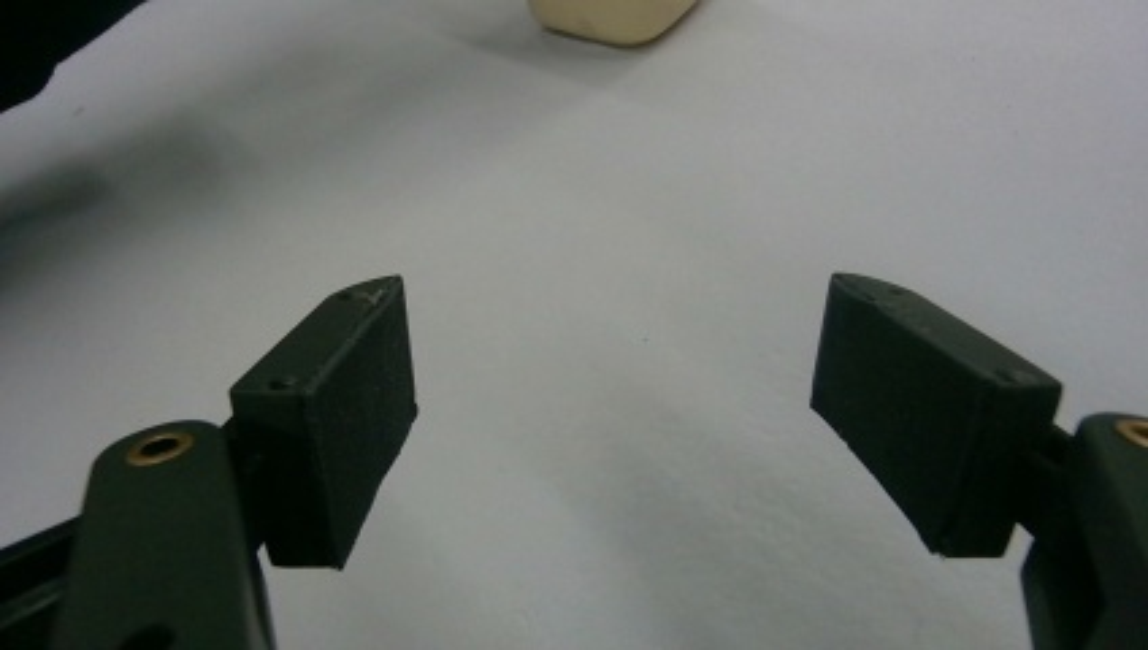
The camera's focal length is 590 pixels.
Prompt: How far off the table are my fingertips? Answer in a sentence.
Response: The tips are 6.3 cm up.

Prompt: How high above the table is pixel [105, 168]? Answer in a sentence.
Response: It's 0.0 cm up.

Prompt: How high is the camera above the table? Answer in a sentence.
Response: It's 15.8 cm up.

